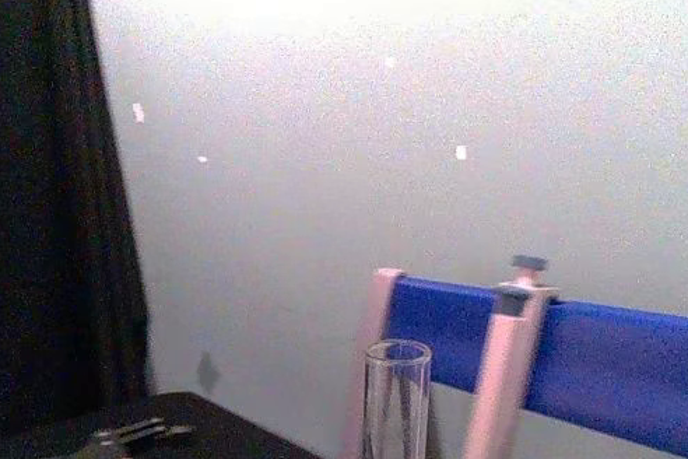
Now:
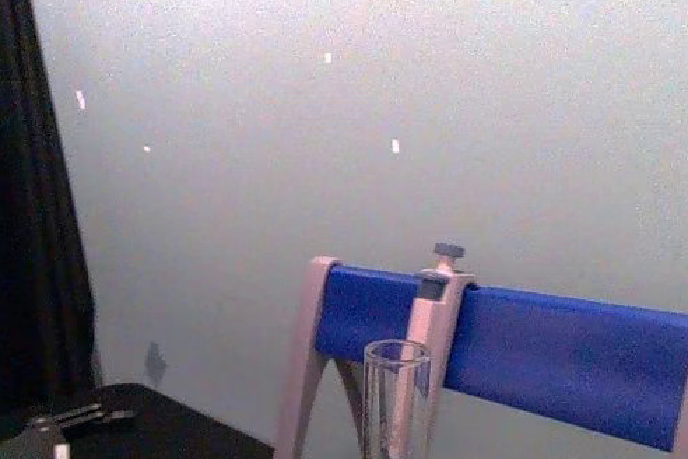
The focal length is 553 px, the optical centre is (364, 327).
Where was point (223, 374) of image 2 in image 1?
[276, 385]
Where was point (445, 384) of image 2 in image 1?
[525, 406]
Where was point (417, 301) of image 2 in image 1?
[494, 317]
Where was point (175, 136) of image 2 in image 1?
[230, 147]
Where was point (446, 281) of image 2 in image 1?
[527, 296]
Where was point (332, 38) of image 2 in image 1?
[392, 43]
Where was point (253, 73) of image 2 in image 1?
[311, 82]
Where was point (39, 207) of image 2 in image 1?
[97, 220]
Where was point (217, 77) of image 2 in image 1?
[273, 87]
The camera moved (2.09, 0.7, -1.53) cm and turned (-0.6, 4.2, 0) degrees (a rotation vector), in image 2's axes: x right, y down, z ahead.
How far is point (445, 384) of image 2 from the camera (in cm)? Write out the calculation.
Match in image 1: (525, 406)
Lens distortion: small
Without the rotation = (525, 406) rotated by (0.6, -4.2, 0) degrees = (482, 399)
Shift in x = 482 - 445 = 37 px
Pixels from centre = 482 - 364 = 118 px
Depth = (focal length × move right - pixels from centre × move ahead) / shift = (553 × 2.09 - 118 × (-1.53)) / 37 = (1155.77 - (-180.54)) / 37 = 1336.31 / 37 = 36.1 cm
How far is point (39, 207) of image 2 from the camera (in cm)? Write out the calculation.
Match in image 1: (97, 220)
Lens distortion: small
Without the rotation = (97, 220) rotated by (0.6, -4.2, 0) degrees = (44, 210)
Shift in x = 44 - 39 = 5 px, too small to triangulate
Depth by eye ≈ 92.7 cm
